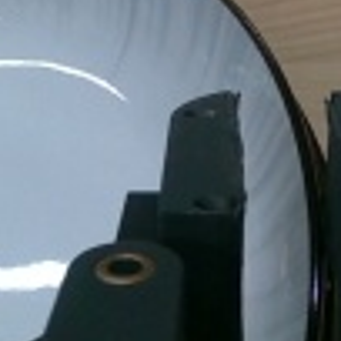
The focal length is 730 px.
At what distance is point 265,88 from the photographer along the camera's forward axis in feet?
0.353

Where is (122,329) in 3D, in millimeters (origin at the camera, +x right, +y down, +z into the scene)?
(-4, 13, 62)

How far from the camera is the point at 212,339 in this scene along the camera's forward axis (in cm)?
7.5

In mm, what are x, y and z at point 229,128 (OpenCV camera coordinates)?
(7, -5, 90)

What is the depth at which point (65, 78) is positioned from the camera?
6.81 inches

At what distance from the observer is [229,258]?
74 millimetres

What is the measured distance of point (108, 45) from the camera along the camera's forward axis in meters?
0.165

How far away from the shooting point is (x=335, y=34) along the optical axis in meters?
0.180

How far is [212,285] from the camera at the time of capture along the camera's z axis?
0.245ft

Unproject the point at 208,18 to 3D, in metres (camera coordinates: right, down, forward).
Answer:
(0.007, -0.027, 0.127)

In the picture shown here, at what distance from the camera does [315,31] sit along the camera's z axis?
7.18 inches

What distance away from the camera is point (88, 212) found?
16.3 cm
